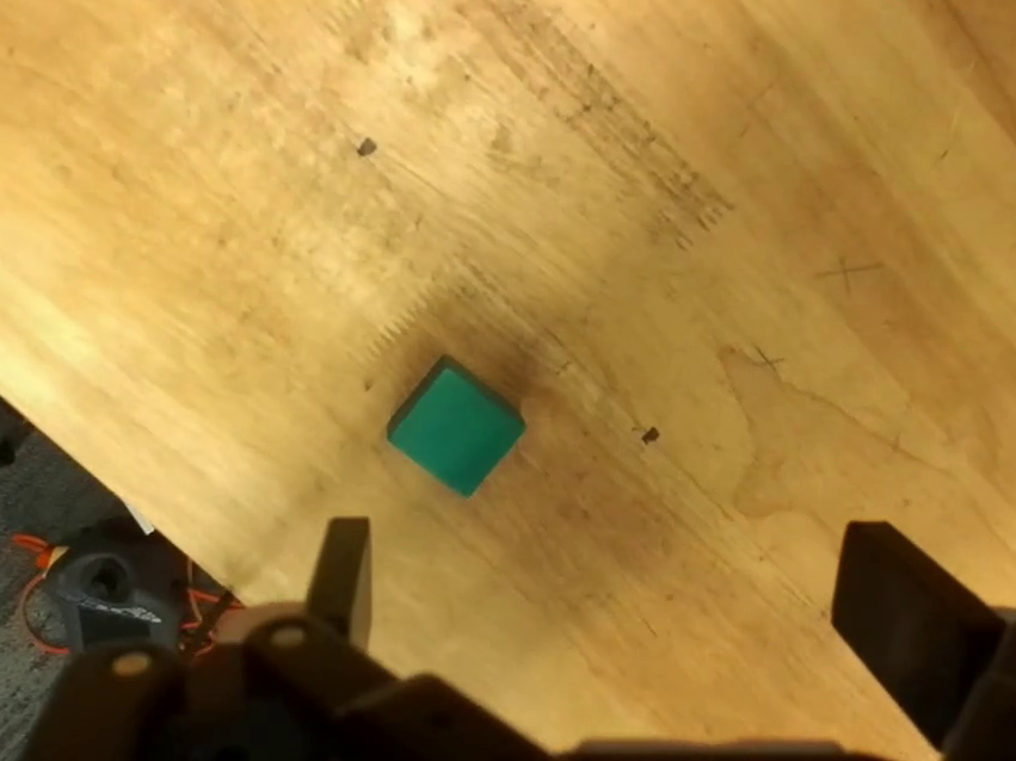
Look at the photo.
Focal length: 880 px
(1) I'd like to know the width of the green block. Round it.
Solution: Approx. 4 centimeters
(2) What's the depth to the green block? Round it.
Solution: Approx. 28 centimeters
